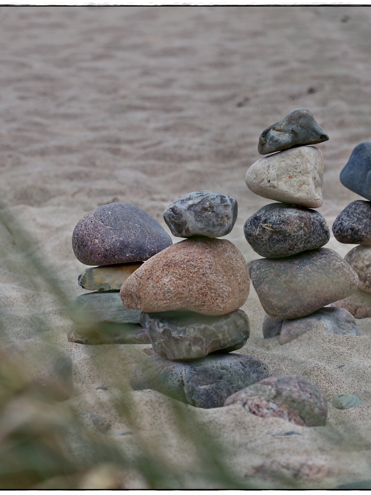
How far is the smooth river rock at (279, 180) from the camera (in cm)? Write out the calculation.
Endpoints: (245, 176), (323, 177)
True size ≈ 31.8 cm
Size in the image = √((323 - 245)² + (177 - 176)²) = 78 px
Focal length ≈ 690 px
Distance from the camera = focal length · true size / size in the image = 690 · 31.8 / 78 = 281.3 cm
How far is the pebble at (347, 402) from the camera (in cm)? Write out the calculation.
Endpoints: (331, 405), (359, 398)
True size ≈ 9.7 cm
Size in the image = √((359 - 331)² + (405 - 398)²) = 29 px
Distance from the camera = focal length · true size / size in the image = 690 · 9.7 / 29 = 230.8 cm
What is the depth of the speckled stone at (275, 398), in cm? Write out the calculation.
Endpoints: (225, 399), (326, 421)
True size ≈ 32.5 cm
Size in the image = √((326 - 225)² + (421 - 399)²) = 103 px
Distance from the camera = focal length · true size / size in the image = 690 · 32.5 / 103 = 217.7 cm
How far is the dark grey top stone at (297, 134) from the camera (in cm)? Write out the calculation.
Endpoints: (257, 150), (327, 135)
True size ≈ 28.8 cm
Size in the image = √((327 - 257)² + (150 - 135)²) = 72 px
Distance from the camera = focal length · true size / size in the image = 690 · 28.8 / 72 = 276.0 cm
